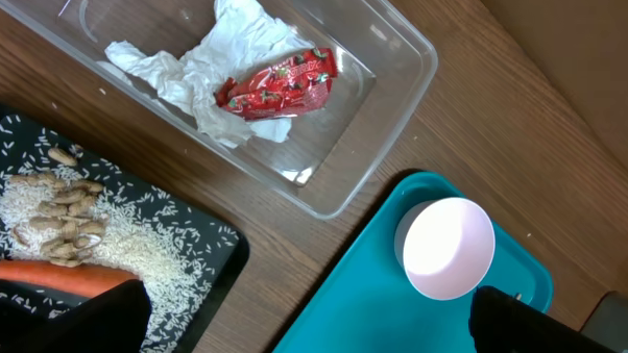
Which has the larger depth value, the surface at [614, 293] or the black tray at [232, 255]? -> the surface at [614, 293]
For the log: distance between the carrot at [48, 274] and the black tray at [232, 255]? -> around 17.0 centimetres
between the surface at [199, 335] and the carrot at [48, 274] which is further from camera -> the surface at [199, 335]
